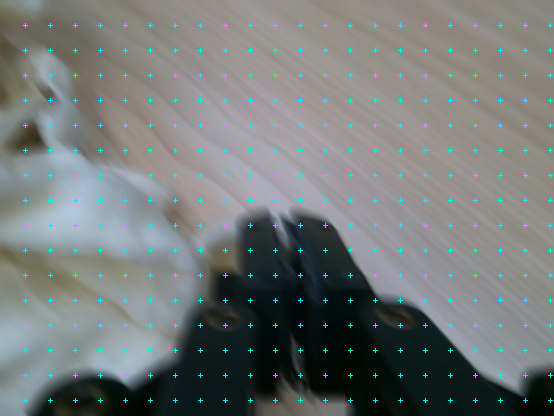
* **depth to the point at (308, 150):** 16.0 centimeters
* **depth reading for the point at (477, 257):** 13.8 centimeters
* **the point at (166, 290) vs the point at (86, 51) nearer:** The point at (166, 290)
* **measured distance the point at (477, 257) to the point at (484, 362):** 3.3 centimeters
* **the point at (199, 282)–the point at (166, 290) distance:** 0.8 centimeters
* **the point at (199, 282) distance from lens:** 10.3 centimeters
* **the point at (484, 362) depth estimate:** 12.1 centimeters
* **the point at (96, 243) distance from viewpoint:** 9.1 centimeters
